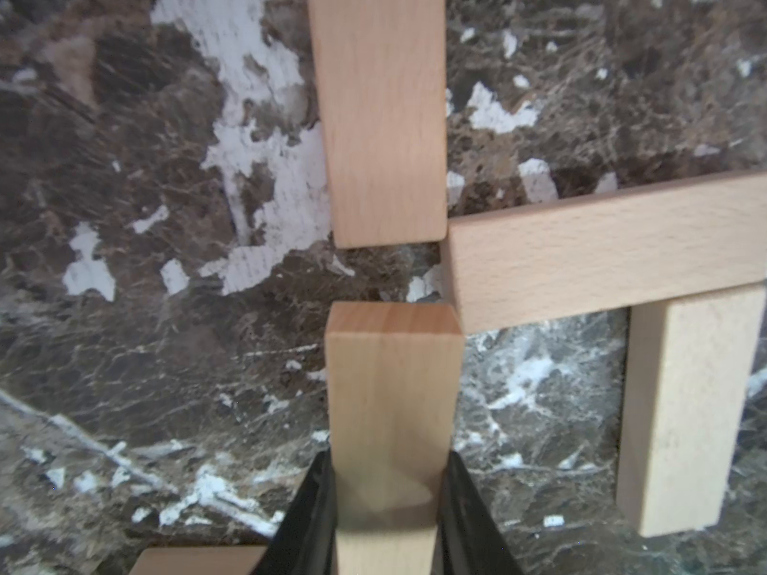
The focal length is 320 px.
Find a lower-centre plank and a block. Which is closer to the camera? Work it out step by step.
Lower-centre plank: at (393, 346), depth ≈ 6.9 cm
Block: at (693, 336), depth ≈ 9.3 cm
Compare the depths: 6.9 < 9.3
Answer: lower-centre plank
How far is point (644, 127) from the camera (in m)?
0.09
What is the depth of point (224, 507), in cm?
12.0
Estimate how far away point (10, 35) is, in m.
0.08
